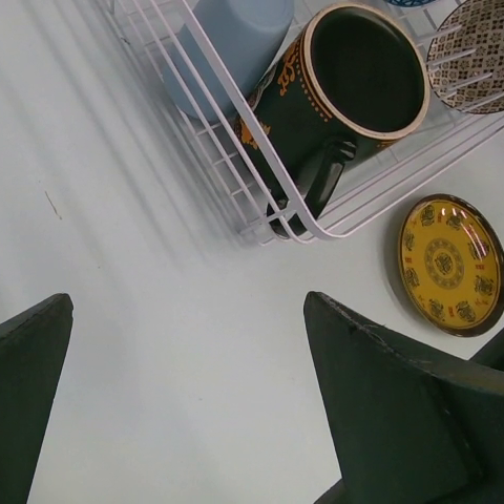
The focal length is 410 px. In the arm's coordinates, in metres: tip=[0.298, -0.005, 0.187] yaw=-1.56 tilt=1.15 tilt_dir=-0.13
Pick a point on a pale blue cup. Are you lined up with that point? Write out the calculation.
Pale blue cup: pixel (247, 30)
Where the gripper would land if lowered straight down: (120, 332)
Offset right in the image ≈ 0.056 m
Offset up in the image ≈ 0.179 m
Image right, in the arm's axes = (cos(yaw), sin(yaw)) = (cos(-1.56), sin(-1.56)) = (0.011, -1.000)
Image up, in the arm's axes = (-sin(yaw), cos(yaw)) = (1.000, 0.011)
Move = offset right * image right + offset up * image up = 0.056 * (0.011, -1.000) + 0.179 * (1.000, 0.011) = (0.180, -0.054) m
New position = tip + move = (0.298, -0.005) + (0.180, -0.054) = (0.478, -0.059) m
Length of the move = sqrt(0.180^2 + (-0.054)^2) = 0.188 m
Lined up (within 0.02 m)? 0.188 >= 0.02, so no
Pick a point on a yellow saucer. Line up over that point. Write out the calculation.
Yellow saucer: pixel (450, 251)
Where the gripper would land if lowered straight down: (120, 332)
Offset right in the image ≈ 0.345 m
Offset up in the image ≈ 0.088 m
Image right, in the arm's axes = (cos(yaw), sin(yaw)) = (cos(-1.56), sin(-1.56)) = (0.011, -1.000)
Image up, in the arm's axes = (-sin(yaw), cos(yaw)) = (1.000, 0.011)
Move = offset right * image right + offset up * image up = 0.345 * (0.011, -1.000) + 0.088 * (1.000, 0.011) = (0.092, -0.344) m
New position = tip + move = (0.298, -0.005) + (0.092, -0.344) = (0.390, -0.349) m
Length of the move = sqrt(0.092^2 + (-0.344)^2) = 0.356 m
Lined up before the move (within 0.02 m)? 0.356 >= 0.02, so no
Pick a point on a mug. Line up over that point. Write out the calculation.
Mug: pixel (348, 91)
Where the gripper would land if lowered straight down: (120, 332)
Offset right in the image ≈ 0.126 m
Offset up in the image ≈ 0.148 m
Image right, in the arm's axes = (cos(yaw), sin(yaw)) = (cos(-1.56), sin(-1.56)) = (0.011, -1.000)
Image up, in the arm's axes = (-sin(yaw), cos(yaw)) = (1.000, 0.011)
Move = offset right * image right + offset up * image up = 0.126 * (0.011, -1.000) + 0.148 * (1.000, 0.011) = (0.149, -0.124) m
New position = tip + move = (0.298, -0.005) + (0.149, -0.124) = (0.447, -0.129) m
Length of the move = sqrt(0.149^2 + (-0.124)^2) = 0.194 m
Lined up before the move (within 0.02 m)? 0.194 >= 0.02, so no
